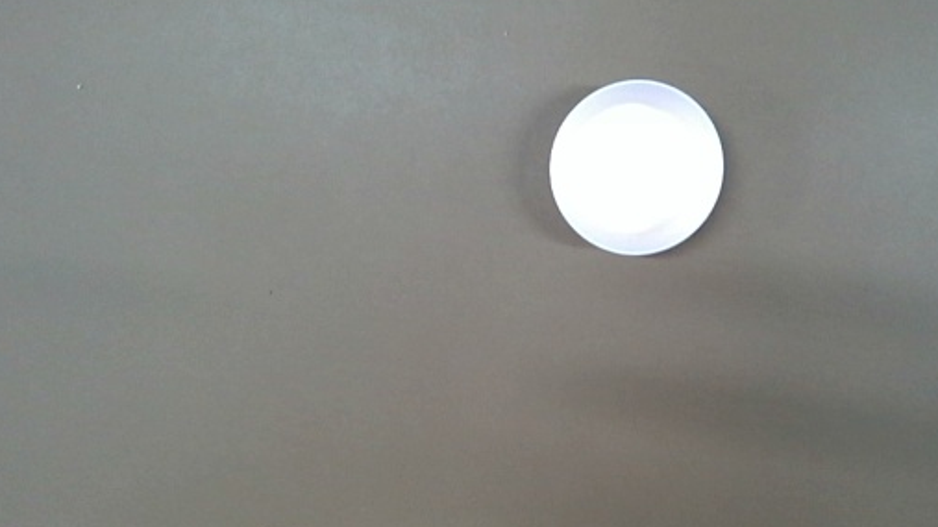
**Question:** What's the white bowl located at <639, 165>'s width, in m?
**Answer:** ~0.123 metres

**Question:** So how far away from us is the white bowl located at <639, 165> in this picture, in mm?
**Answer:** ~527 millimetres

